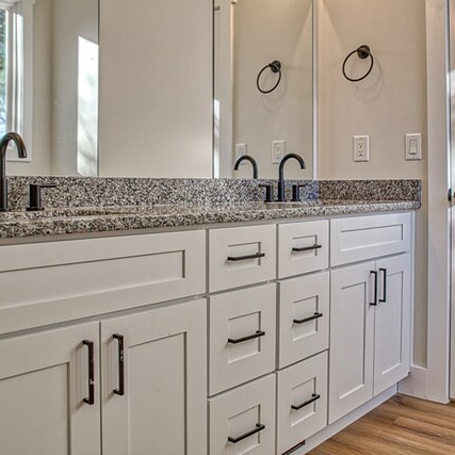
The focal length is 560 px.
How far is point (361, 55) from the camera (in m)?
2.660
